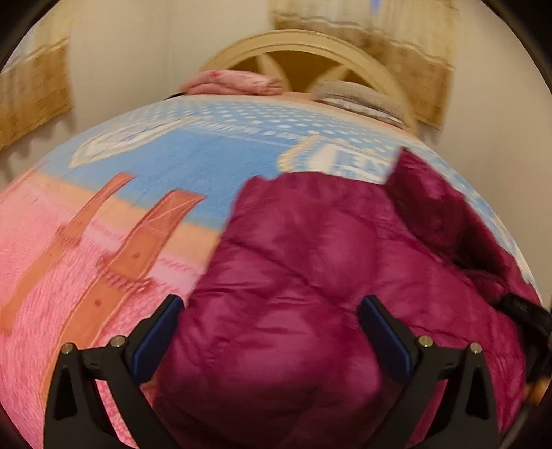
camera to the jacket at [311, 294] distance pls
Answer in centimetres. 10 cm
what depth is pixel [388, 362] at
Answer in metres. 0.07 m
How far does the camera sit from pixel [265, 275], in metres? 0.10 m
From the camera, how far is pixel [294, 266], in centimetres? 11 cm
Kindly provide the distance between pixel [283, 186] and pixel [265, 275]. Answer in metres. 0.07 m
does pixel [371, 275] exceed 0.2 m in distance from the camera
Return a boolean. false
